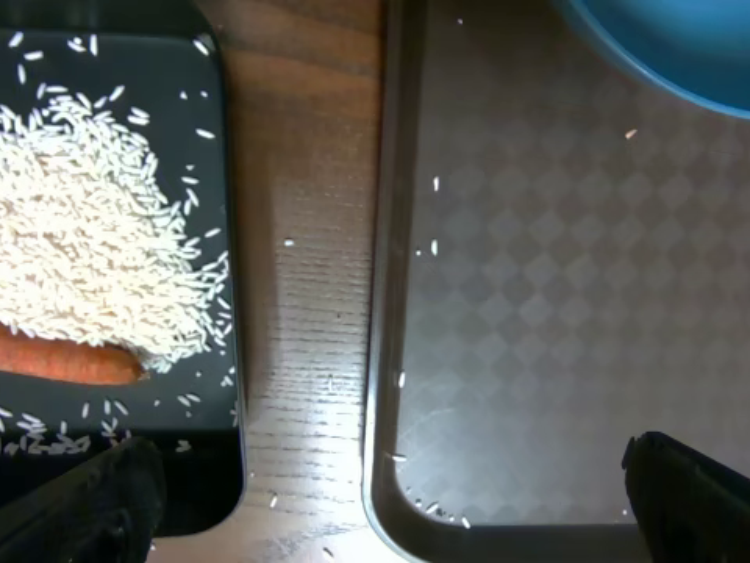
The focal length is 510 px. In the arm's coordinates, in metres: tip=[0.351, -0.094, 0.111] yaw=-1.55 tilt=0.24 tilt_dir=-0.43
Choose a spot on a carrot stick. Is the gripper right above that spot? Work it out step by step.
Carrot stick: pixel (13, 352)
Where the gripper would land: (358, 295)
Gap right in the image ≈ -0.127 m
Gap up in the image ≈ -0.014 m
Image right, in the arm's axes = (cos(yaw), sin(yaw)) = (cos(-1.55), sin(-1.55)) = (0.021, -1.000)
Image up, in the arm's axes = (-sin(yaw), cos(yaw)) = (1.000, 0.021)
Move = gap right × image right + gap up × image up = -0.127 × (0.021, -1.000) + (-0.014) × (1.000, 0.021) = (-0.017, 0.127) m
Target = tip + move = (0.351, -0.094) + (-0.017, 0.127) = (0.334, 0.033) m
Length of the move = √((-0.017)² + 0.127²) = 0.128 m
Lined up (within 0.02 m)? 0.128 ≥ 0.02, so no
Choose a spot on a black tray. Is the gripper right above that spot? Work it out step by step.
Black tray: pixel (208, 423)
Where the gripper would land: (358, 295)
Gap right in the image ≈ -0.065 m
Gap up in the image ≈ -0.055 m
Image right, in the arm's axes = (cos(yaw), sin(yaw)) = (cos(-1.55), sin(-1.55)) = (0.021, -1.000)
Image up, in the arm's axes = (-sin(yaw), cos(yaw)) = (1.000, 0.021)
Move = gap right × image right + gap up × image up = -0.065 × (0.021, -1.000) + (-0.055) × (1.000, 0.021) = (-0.056, 0.064) m
Target = tip + move = (0.351, -0.094) + (-0.056, 0.064) = (0.295, -0.030) m
Length of the move = √((-0.056)² + 0.064²) = 0.085 m
Lined up (within 0.02 m)? 0.085 ≥ 0.02, so no
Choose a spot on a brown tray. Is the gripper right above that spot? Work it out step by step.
Brown tray: pixel (591, 313)
Where the gripper would land: (358, 295)
Gap right in the image ≈ 0.100 m
Gap up in the image ≈ -0.009 m
Image right, in the arm's axes = (cos(yaw), sin(yaw)) = (cos(-1.55), sin(-1.55)) = (0.021, -1.000)
Image up, in the arm's axes = (-sin(yaw), cos(yaw)) = (1.000, 0.021)
Move = gap right × image right + gap up × image up = 0.100 × (0.021, -1.000) + (-0.009) × (1.000, 0.021) = (-0.007, -0.100) m
Target = tip + move = (0.351, -0.094) + (-0.007, -0.100) = (0.344, -0.194) m
Length of the move = √((-0.007)² + (-0.100)²) = 0.100 m
Lined up (within 0.02 m)? 0.100 ≥ 0.02, so no
